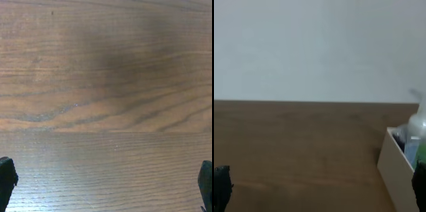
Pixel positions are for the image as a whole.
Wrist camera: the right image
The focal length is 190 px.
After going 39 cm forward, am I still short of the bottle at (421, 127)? No.
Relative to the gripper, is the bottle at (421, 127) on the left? No.
